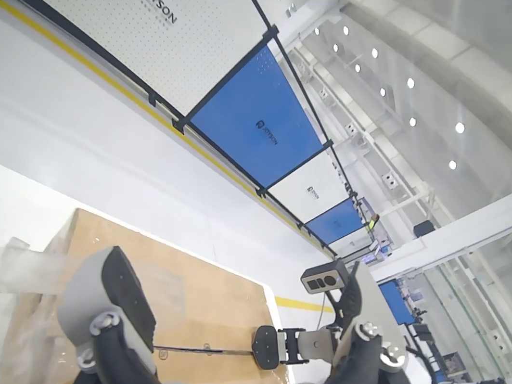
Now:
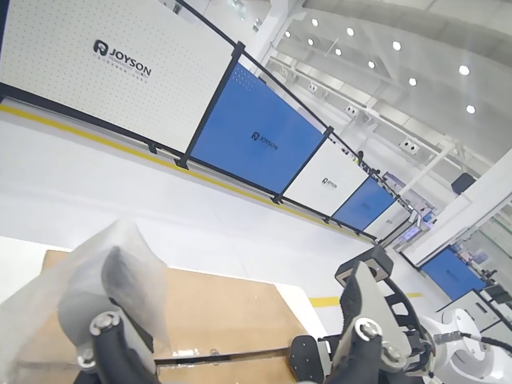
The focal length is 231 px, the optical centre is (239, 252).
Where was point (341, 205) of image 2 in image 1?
[316, 216]
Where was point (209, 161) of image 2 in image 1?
[206, 133]
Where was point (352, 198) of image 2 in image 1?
[327, 212]
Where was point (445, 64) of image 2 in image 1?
[446, 116]
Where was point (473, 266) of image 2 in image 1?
[409, 302]
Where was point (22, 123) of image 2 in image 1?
[18, 27]
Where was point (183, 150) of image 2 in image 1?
[184, 113]
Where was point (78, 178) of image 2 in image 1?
[64, 107]
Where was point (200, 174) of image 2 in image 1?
[194, 144]
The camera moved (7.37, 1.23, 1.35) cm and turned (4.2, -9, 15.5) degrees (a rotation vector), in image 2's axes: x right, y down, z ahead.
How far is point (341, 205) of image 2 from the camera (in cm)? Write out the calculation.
In image 1: (316, 216)
Lens distortion: small
Corrected for the turn = (316, 216) rotated by (-4.2, 9, -15.5) degrees = (346, 206)
Shift in x = 346 − 341 = 5 px, too small to triangulate
Depth by eye ≈ 378.5 cm
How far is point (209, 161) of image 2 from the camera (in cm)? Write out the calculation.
In image 1: (206, 133)
Lens distortion: small
Corrected for the turn = (206, 133) rotated by (-4.2, 9, -15.5) degrees = (216, 163)
Shift in x = 216 − 209 = 7 px, too small to triangulate
Depth by eye ≈ 248.9 cm
